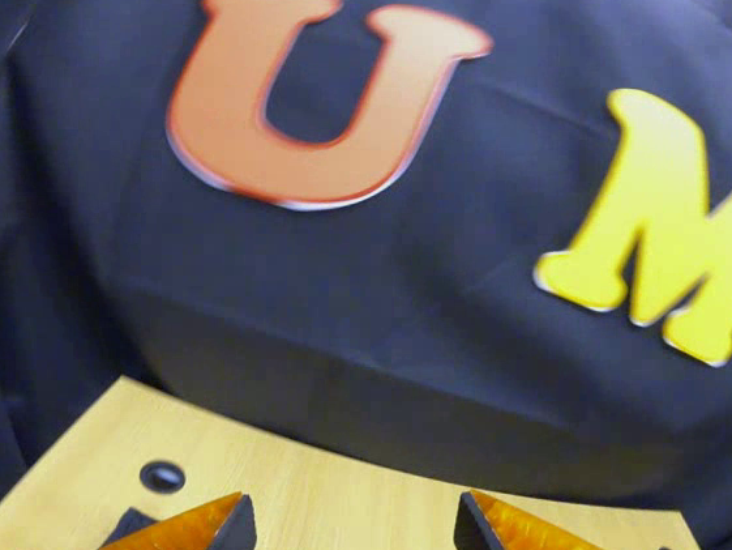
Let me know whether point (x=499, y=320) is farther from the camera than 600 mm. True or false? false
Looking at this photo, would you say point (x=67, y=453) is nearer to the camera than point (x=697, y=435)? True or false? true
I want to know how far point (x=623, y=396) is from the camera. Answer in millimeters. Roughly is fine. 444
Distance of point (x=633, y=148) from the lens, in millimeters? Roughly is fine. 373
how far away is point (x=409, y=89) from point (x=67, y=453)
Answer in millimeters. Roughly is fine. 588
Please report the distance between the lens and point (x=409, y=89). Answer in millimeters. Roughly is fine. 385
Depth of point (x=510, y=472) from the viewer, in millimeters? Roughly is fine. 512
